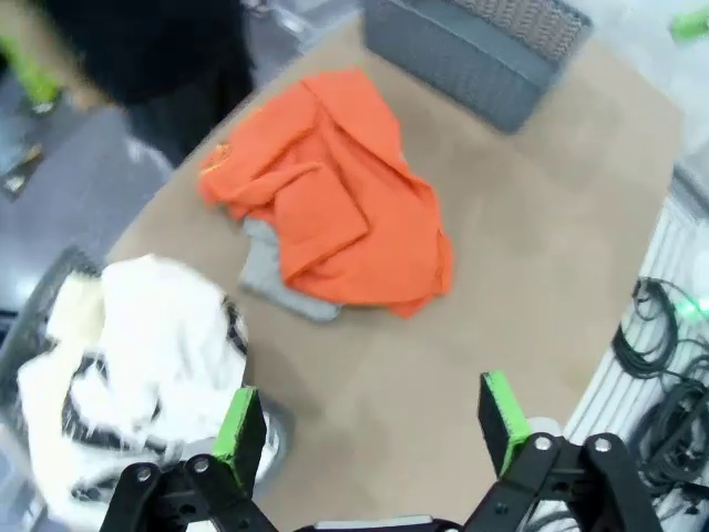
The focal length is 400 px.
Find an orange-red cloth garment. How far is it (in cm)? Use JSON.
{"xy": [314, 165], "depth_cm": 40.6}
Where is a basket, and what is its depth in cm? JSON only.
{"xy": [521, 38], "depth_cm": 56.2}
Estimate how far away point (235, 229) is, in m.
0.476
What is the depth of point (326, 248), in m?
0.411
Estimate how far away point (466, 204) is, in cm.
48.3
